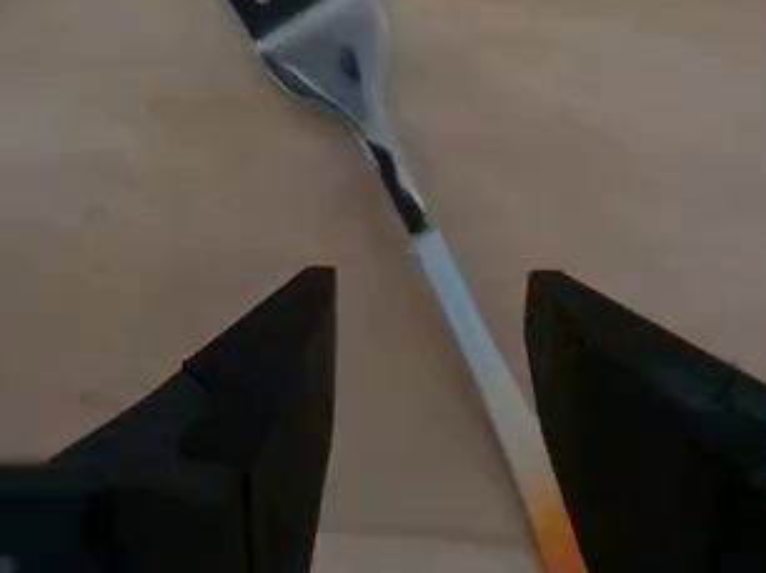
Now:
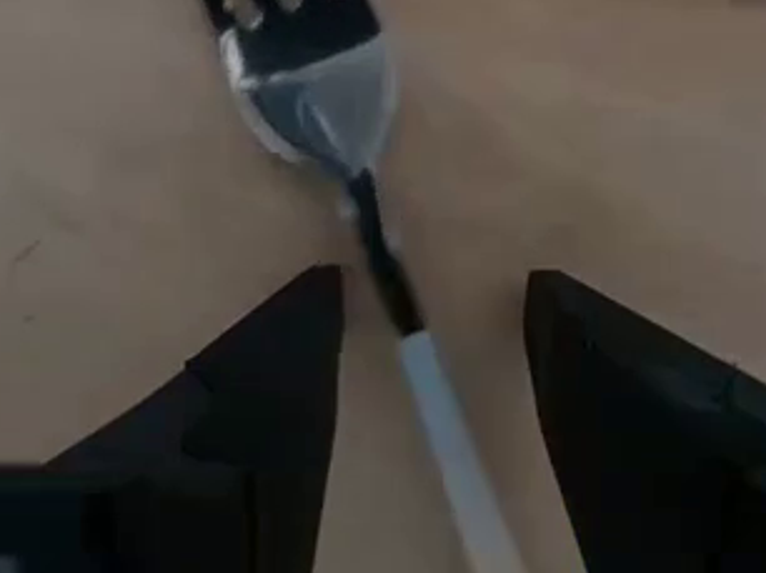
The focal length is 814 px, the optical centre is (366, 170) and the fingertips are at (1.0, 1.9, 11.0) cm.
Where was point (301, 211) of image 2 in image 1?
[327, 153]
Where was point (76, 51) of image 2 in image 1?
[122, 41]
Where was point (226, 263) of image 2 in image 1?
[271, 212]
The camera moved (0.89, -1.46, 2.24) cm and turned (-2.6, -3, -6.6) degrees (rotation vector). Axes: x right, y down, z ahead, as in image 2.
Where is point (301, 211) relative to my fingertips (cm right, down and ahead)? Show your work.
Same point in image 1: (327, 153)
Lens distortion: small
Without the rotation = (327, 153) rotated by (2.6, 3, 6.6) degrees = (374, 114)
Parallax in y = 114 - 211 = -97 px
Pixels from centre = 114 - 170 = -56 px
Depth = (focal length × move down - pixels from centre × move ahead) / parallax = (814 × (-1.46) - (-56) × 2.24) / (-97) = (-1188.44 - (-125.44)) / (-97) = -1063 / (-97) = 11.0 cm
Right of the camera = (x - centre x) × depth / focal length = (301 - 366) × 11.0 / 814 = -0.9 cm
Down from the camera = (y - centre y) × depth / focal length = (211 - 170) × 11.0 / 814 = 0.6 cm
Offset = (right, down, depth) - fingertips = (-0.9, 0.6, 11.0) - (1.0, 1.9, 11.0) = (-1.9, -1.3, 0.0) cm
Between the fingers? maybe
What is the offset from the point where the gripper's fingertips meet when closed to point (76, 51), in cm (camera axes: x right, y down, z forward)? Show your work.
Same point in image 1: (122, 41)
Lens distortion: small
Without the rotation = (122, 41) rotated by (2.6, 3, 6.6) degrees = (184, -20)
Parallax in x = 184 - 76 = 108 px
Pixels from centre = 184 - 366 = -182 px
Depth = (focal length × move right - pixels from centre × move ahead) / parallax = (814 × 0.89 - (-182) × 2.24) / 108 = (724.46 - (-407.68)) / 108 = 1132.14 / 108 = 10.5 cm
Right of the camera = (x - centre x) × depth / focal length = (76 - 366) × 10.5 / 814 = -3.7 cm
Down from the camera = (y - centre y) × depth / focal length = (51 - 170) × 10.5 / 814 = -1.5 cm
Offset = (right, down, depth) - fingertips = (-3.7, -1.5, 10.5) - (1.0, 1.9, 11.0) = (-4.7, -3.4, -0.5) cm
Between the fingers? no
